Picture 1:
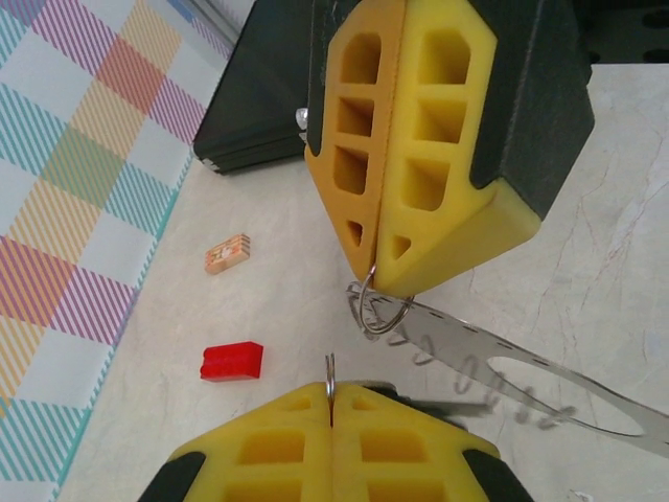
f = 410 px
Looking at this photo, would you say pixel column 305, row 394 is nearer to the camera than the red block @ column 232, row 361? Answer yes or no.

yes

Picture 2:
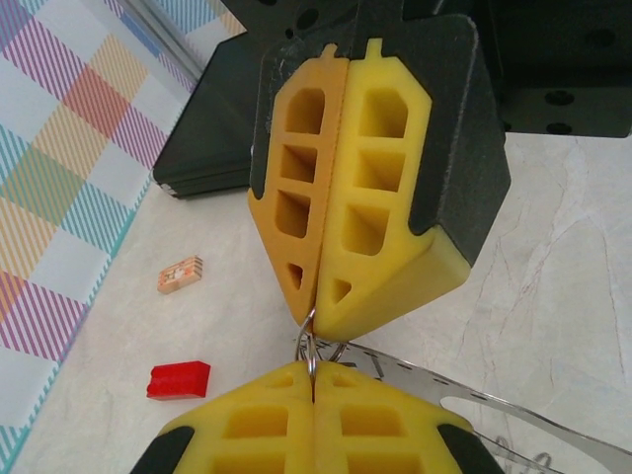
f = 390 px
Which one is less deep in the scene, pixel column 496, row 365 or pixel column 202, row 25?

pixel column 496, row 365

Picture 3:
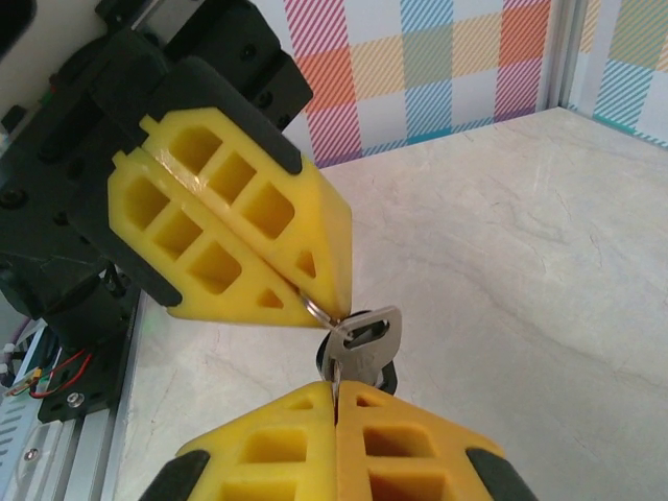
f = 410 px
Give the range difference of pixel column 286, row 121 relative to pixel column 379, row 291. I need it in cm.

-27.2

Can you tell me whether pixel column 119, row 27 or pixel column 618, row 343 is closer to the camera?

pixel column 119, row 27

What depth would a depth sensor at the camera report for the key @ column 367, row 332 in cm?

10.3

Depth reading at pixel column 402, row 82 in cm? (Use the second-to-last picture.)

7.5

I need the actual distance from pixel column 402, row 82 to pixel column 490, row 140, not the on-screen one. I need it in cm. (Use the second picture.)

2.5

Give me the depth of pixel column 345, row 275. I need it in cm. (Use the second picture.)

8.4

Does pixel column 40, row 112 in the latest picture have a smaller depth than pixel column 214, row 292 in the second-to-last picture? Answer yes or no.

yes

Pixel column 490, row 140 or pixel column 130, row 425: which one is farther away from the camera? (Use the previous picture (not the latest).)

pixel column 130, row 425

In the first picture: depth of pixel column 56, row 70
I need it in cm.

56.0

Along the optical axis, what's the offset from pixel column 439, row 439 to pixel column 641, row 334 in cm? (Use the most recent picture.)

27.1

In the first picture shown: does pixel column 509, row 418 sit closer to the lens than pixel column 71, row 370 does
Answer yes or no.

yes

